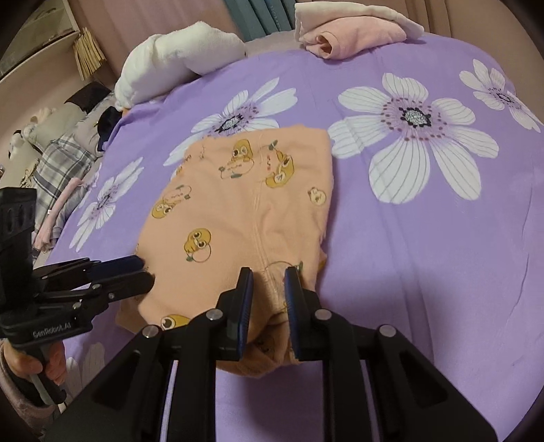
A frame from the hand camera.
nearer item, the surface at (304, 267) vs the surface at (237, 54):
The surface at (304, 267).
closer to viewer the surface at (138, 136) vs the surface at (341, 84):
The surface at (341, 84).
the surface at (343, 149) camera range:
19.6 centimeters.
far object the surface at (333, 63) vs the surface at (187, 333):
The surface at (333, 63).
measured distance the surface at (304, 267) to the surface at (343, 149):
13.6 centimeters.
